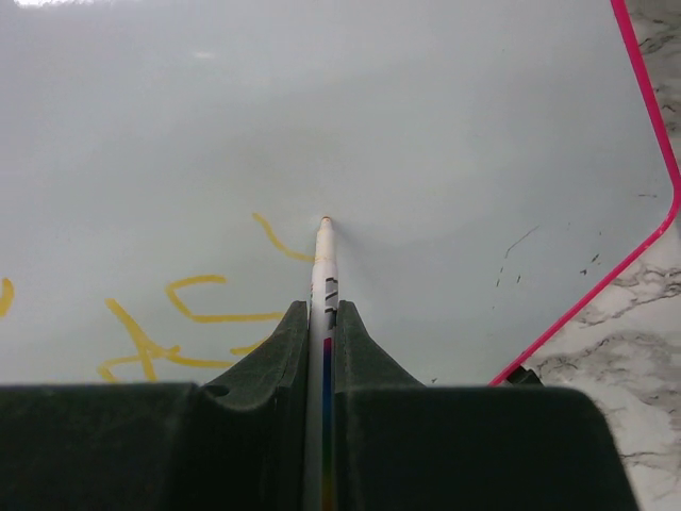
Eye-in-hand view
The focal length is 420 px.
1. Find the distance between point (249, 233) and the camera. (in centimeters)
17.1 centimeters from the camera.
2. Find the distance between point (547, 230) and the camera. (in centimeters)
22.0 centimeters from the camera.
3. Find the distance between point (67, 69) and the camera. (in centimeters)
13.4 centimeters from the camera.
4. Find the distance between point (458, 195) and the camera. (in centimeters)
19.4 centimeters from the camera.
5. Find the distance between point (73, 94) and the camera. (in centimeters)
13.7 centimeters from the camera.
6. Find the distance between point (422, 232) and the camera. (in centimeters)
19.6 centimeters from the camera.
